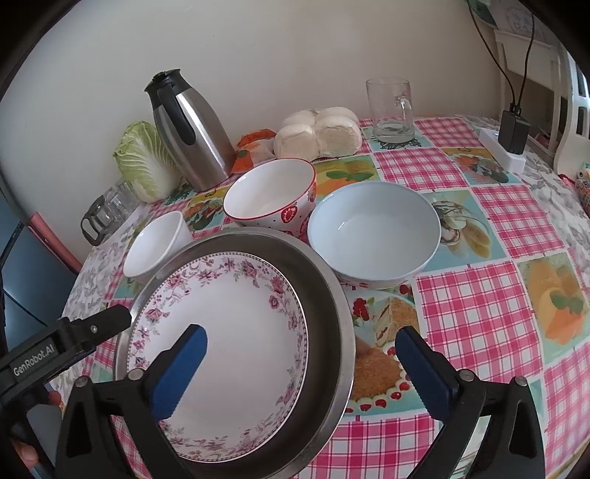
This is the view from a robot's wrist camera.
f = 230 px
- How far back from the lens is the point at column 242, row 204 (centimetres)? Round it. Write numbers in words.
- Twenty-seven centimetres
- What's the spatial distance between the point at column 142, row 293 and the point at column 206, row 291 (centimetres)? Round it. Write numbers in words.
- Eight centimetres
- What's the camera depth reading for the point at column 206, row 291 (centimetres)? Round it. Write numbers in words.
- Twenty-one centimetres
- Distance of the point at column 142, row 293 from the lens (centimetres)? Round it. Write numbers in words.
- Twenty-one centimetres
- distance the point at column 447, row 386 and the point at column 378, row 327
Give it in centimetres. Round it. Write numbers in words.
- Thirteen centimetres
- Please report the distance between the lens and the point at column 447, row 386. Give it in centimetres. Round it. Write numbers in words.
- Six centimetres
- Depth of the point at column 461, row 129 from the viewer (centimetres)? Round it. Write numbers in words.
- Thirty-three centimetres
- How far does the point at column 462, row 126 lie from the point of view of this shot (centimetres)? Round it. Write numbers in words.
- Thirty-three centimetres
